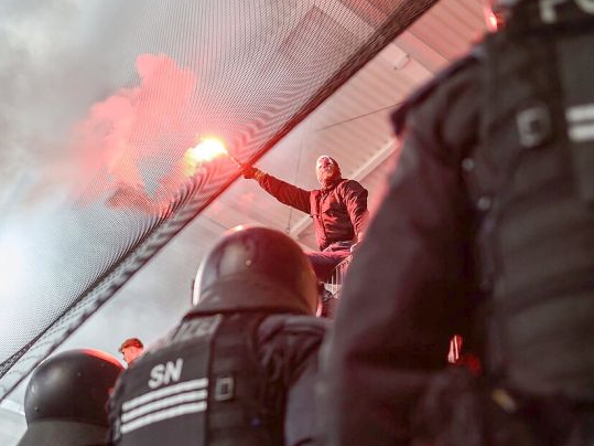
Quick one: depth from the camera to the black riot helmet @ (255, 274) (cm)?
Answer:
About 218.3cm.
